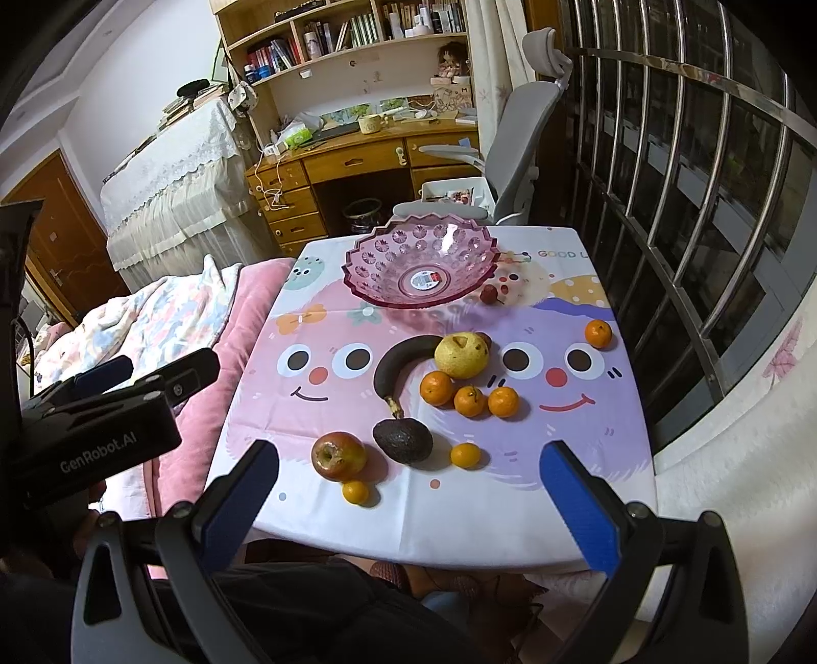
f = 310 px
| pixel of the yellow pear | (462, 354) |
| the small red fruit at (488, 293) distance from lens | 51 cm |
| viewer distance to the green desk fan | No green desk fan visible |
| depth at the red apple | 35 cm |
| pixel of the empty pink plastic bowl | (421, 266) |
